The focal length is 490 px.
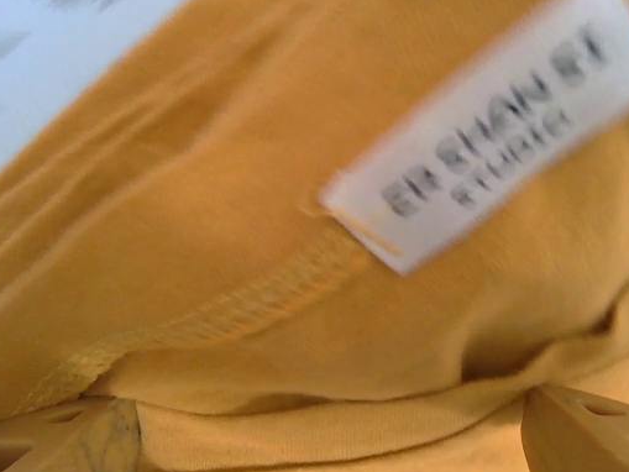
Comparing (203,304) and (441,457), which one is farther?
(441,457)

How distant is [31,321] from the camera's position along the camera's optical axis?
0.07 metres

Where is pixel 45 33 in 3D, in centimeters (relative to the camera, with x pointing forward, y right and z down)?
(7.9, -4.4, -3.3)

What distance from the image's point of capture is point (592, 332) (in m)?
0.09

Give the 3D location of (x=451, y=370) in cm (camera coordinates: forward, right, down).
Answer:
(8.8, 2.5, 2.4)

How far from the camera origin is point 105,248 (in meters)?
0.07

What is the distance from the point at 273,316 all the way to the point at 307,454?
34 mm

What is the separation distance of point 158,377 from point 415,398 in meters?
0.05

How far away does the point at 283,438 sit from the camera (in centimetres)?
9.3

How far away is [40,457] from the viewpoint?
68mm

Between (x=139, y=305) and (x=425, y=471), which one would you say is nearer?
(x=139, y=305)

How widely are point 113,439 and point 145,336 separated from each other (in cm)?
2.2

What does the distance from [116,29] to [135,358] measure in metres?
0.06

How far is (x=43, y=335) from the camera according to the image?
7.6cm

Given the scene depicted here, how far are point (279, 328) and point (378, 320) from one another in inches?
0.64

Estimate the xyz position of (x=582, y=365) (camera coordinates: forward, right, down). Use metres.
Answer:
(0.092, 0.051, 0.025)

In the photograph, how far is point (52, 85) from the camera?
81 mm

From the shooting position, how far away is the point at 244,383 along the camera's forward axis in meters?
0.08

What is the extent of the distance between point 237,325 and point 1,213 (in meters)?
0.04

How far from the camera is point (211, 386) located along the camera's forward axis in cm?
8.4
